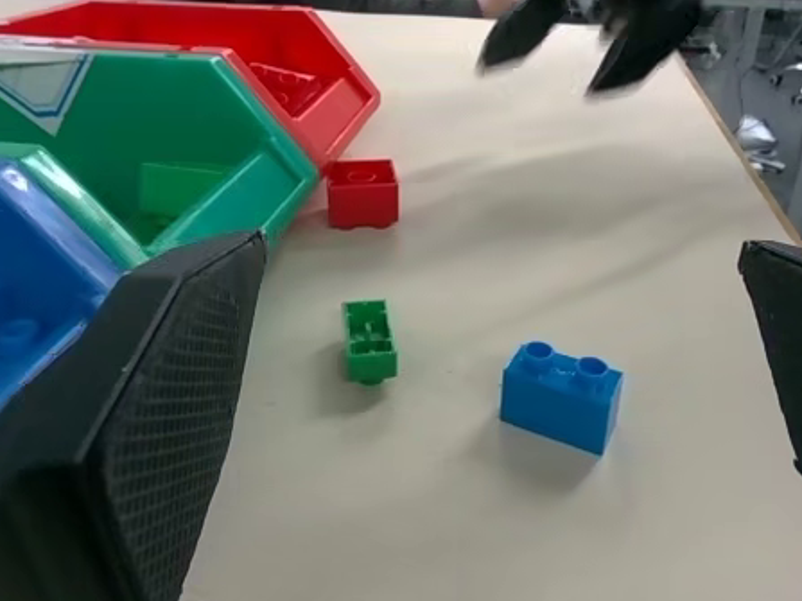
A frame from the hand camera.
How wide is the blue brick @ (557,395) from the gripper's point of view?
About 3.5 cm across.
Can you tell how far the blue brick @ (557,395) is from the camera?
Somewhere near 20.6 cm.
